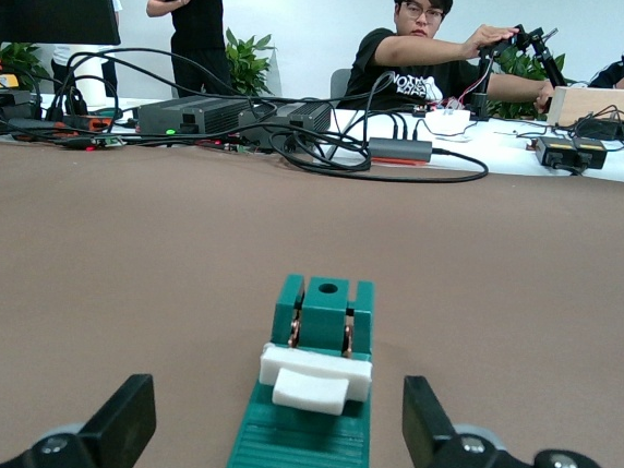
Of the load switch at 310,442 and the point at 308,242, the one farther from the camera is the point at 308,242.
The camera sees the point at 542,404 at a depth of 18.8 cm.
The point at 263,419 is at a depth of 14.0 cm.
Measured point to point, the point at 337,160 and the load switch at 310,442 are 50.2 cm apart.
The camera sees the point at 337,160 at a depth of 60.3 cm.
